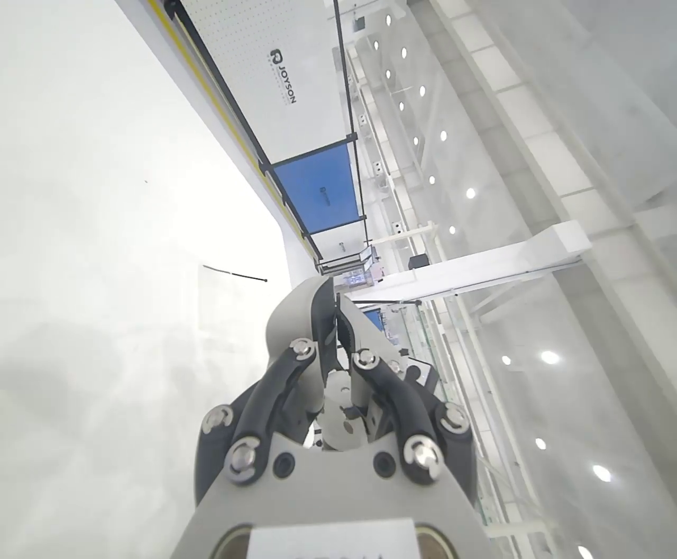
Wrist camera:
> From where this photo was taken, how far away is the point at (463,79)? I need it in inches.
about 136 inches
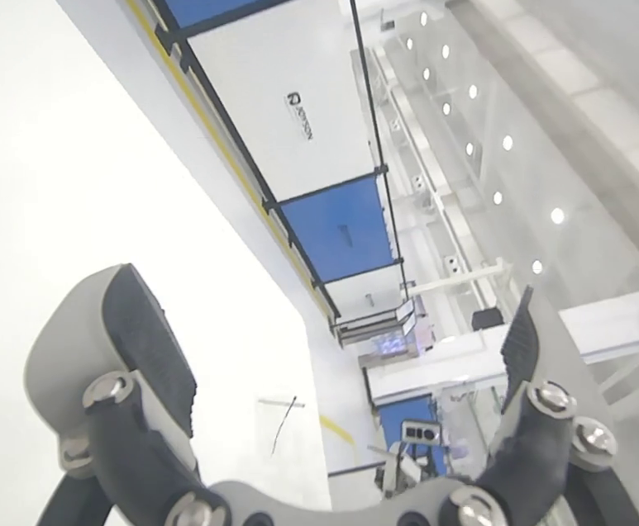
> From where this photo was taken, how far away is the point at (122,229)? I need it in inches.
about 15 inches
